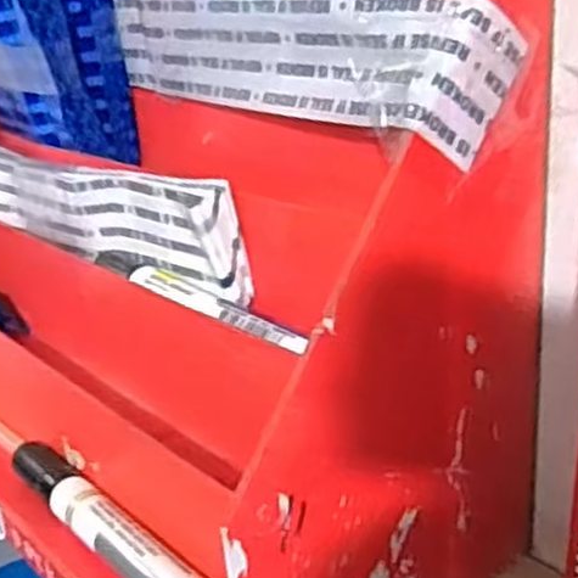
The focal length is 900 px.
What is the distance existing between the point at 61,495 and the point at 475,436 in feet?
0.473

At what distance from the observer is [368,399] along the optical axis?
0.244 m

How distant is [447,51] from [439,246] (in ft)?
0.171

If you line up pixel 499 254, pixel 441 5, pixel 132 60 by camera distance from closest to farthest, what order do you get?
pixel 441 5, pixel 499 254, pixel 132 60

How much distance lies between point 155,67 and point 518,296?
0.182m

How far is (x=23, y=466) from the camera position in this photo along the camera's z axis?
344 mm

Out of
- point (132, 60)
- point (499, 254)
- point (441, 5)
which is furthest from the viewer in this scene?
point (132, 60)

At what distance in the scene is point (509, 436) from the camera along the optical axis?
0.955 feet

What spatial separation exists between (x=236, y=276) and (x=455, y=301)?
7.8cm

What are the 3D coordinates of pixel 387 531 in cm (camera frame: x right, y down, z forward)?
(2.9, 7.2, 26.2)

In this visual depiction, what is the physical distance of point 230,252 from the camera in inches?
11.67

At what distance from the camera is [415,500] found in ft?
0.874

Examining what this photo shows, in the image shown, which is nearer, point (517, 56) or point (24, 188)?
point (517, 56)

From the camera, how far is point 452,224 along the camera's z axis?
0.249 metres

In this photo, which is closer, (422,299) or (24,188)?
(422,299)

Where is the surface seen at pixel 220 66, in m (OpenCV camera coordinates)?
(-0.024, -0.080, 0.327)

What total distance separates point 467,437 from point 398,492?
3.2 cm

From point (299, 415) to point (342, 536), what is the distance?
0.145ft

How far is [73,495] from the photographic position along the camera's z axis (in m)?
0.310

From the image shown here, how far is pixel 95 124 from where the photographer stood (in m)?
0.387

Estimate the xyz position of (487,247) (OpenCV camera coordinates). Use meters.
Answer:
(0.058, -0.012, 0.260)

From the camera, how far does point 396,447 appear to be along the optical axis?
256 millimetres
